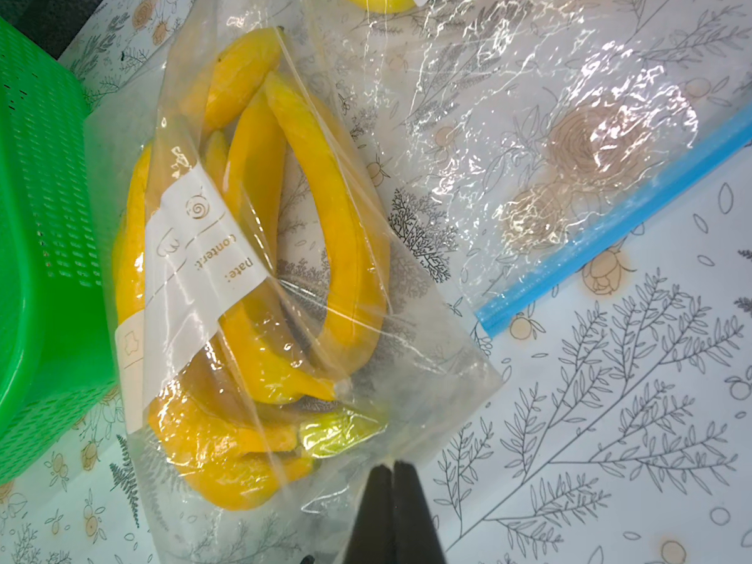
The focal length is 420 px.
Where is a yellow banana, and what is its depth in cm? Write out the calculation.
Pixel: (353, 222)
Edge pixels: (314, 105), (366, 362)
Span in the image = √((366 − 314)² + (362 − 105)²) = 262 px
Physical span ≈ 13.6 cm
Distance = focal length × physical span ÷ span in the image = 420 × 13.6 ÷ 262 = 21.8 cm
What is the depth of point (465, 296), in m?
0.22
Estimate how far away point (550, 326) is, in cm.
20.0
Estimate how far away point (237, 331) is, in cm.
20.2
